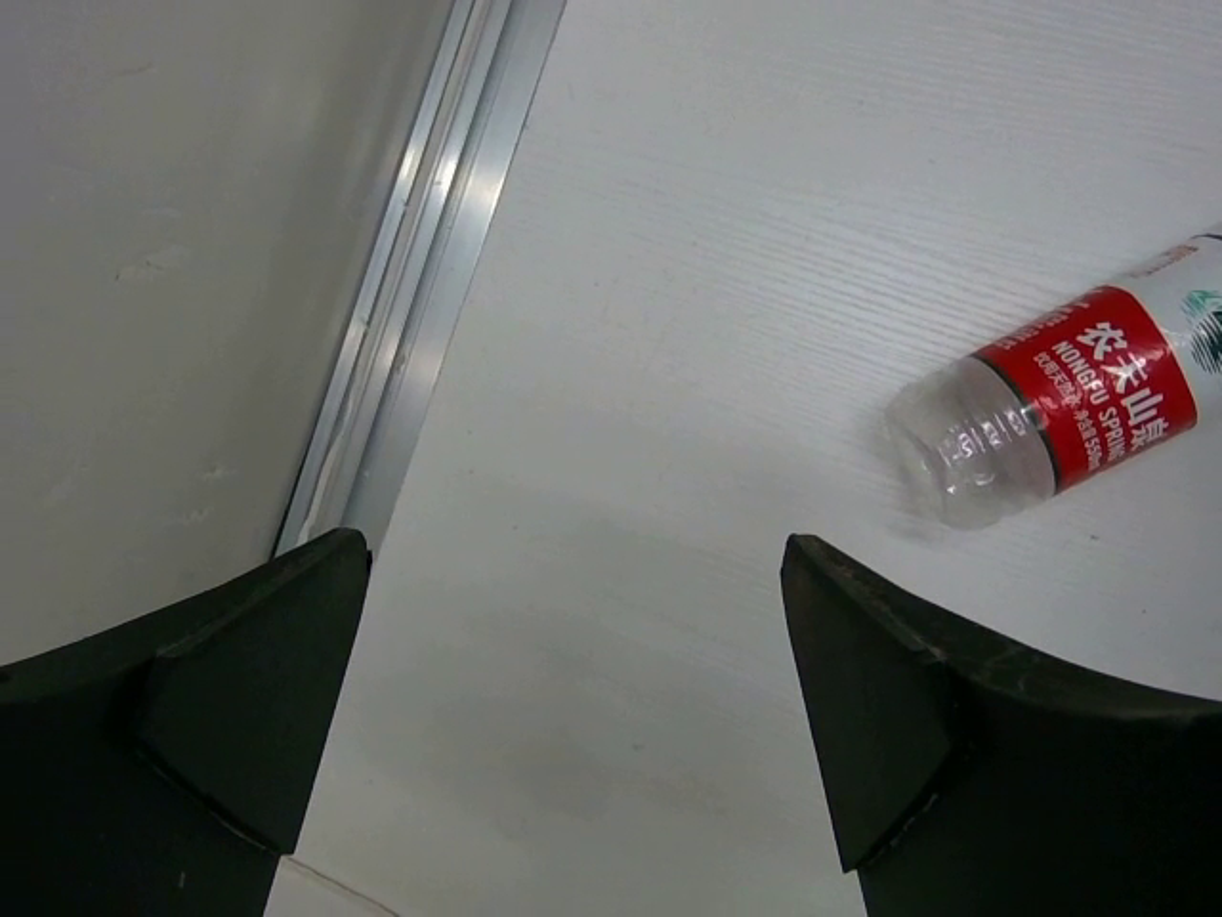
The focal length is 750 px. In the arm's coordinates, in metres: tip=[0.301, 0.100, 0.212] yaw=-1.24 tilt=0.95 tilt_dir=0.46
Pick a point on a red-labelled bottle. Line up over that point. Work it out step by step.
Red-labelled bottle: at (1070, 392)
Spot straight below the gripper: (665, 526)
Offset right in the picture ≈ 0.147 m
Offset up in the picture ≈ 0.049 m
Picture right, in the arm's axes = (cos(yaw), sin(yaw)) = (cos(-1.24), sin(-1.24)) = (0.325, -0.946)
Picture up, in the arm's axes = (-sin(yaw), cos(yaw)) = (0.946, 0.325)
Move = offset right · picture right + offset up · picture up = 0.147 · (0.325, -0.946) + 0.049 · (0.946, 0.325) = (0.094, -0.123) m
Target = tip + move = (0.301, 0.100) + (0.094, -0.123) = (0.395, -0.023) m
Length of the move = √(0.094² + (-0.123)²) = 0.155 m
Lined up before moving (within 0.02 m)? 0.155 ≥ 0.02, so no
